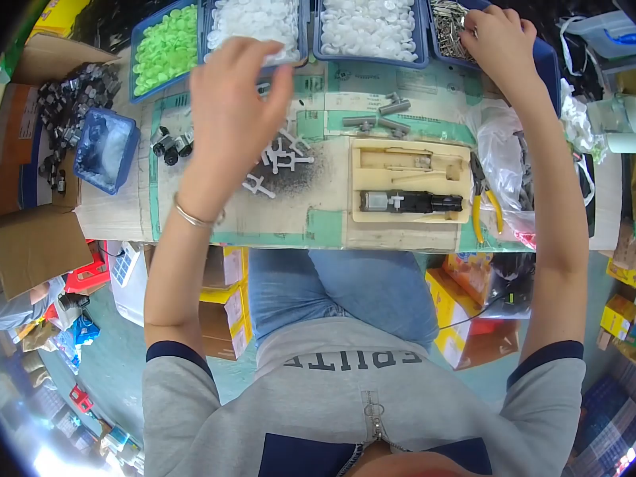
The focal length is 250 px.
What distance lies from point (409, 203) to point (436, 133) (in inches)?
3.76

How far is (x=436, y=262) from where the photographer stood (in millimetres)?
956

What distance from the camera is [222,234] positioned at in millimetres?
293

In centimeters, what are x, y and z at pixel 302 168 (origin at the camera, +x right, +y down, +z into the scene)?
(-1.8, -7.9, 27.0)

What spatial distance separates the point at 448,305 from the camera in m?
0.724

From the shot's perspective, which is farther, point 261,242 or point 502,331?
point 502,331

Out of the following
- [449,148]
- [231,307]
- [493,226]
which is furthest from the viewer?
[231,307]

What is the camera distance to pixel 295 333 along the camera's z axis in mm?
358

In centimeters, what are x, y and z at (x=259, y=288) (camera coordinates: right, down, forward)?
(-10.6, 8.9, 42.4)

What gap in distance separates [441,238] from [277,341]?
0.947ft

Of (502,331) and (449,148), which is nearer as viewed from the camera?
(449,148)

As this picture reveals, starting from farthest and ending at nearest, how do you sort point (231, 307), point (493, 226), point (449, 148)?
1. point (231, 307)
2. point (493, 226)
3. point (449, 148)

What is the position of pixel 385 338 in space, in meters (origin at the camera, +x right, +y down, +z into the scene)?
(0.101, 0.150, 0.336)

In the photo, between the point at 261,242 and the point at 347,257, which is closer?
the point at 261,242

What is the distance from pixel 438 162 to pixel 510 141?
10.8 cm

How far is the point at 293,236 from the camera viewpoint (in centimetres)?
28.9

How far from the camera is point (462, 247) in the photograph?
276mm

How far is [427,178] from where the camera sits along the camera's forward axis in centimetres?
24.3

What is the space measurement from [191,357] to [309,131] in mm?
286

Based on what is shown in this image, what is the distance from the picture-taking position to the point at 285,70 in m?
0.171

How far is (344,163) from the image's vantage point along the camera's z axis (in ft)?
0.870

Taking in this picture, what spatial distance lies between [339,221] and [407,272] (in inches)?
5.58

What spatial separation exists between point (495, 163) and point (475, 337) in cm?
73.0
